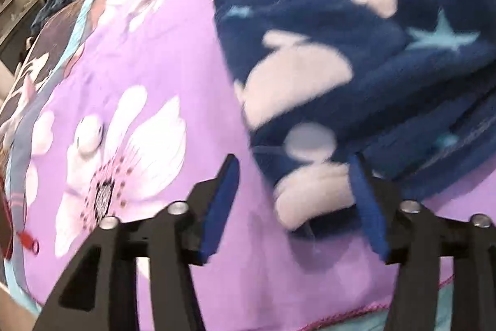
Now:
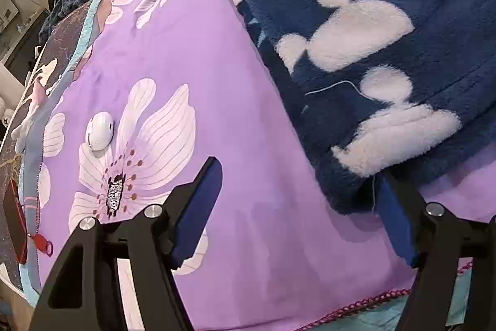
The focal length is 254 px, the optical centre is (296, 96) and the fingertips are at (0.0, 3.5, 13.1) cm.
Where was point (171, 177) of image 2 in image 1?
[161, 187]
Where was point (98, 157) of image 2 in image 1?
[87, 160]
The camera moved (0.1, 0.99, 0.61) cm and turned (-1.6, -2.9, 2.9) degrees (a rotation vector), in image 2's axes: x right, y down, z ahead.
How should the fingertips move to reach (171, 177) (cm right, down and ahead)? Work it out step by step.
Match in image 1: (161, 187)
Lens distortion: too large to triangulate
Depth ~ 16.4 cm
Right of the camera ~ -9.2 cm
Down from the camera ~ 5.9 cm
From the fingertips = (right, down, depth) - fingertips = (-9.2, 5.9, 16.4) - (0.0, 3.5, 13.1) = (-9.2, 2.4, 3.3) cm
Is that point where the fingertips would close? no
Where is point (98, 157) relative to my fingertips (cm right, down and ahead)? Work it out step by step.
Match in image 1: (87, 160)
Lens distortion: too large to triangulate
Depth ~ 23.0 cm
Right of the camera ~ -23.8 cm
Down from the camera ~ 7.4 cm
From the fingertips = (right, down, depth) - fingertips = (-23.8, 7.4, 23.0) - (0.0, 3.5, 13.1) = (-23.8, 3.9, 9.9) cm
Is that point where the fingertips would close? no
